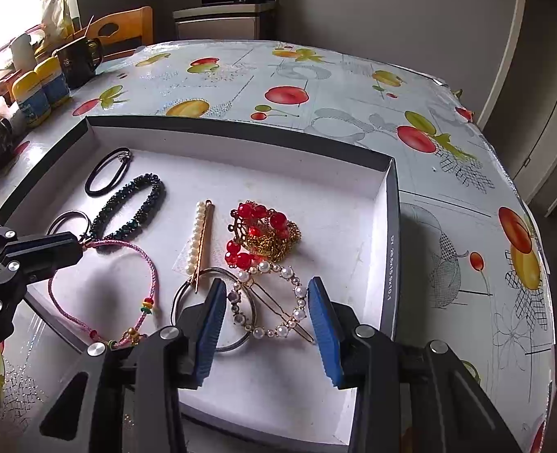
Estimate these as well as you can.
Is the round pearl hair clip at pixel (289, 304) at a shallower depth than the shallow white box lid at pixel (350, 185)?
Yes.

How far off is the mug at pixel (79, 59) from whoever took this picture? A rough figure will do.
Roughly 32 centimeters from the viewpoint.

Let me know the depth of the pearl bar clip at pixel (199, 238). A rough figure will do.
Estimated at 15 centimeters.

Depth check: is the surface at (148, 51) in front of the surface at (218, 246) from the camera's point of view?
No.

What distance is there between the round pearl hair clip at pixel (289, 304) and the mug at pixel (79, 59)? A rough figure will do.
I'd say 63 centimeters.

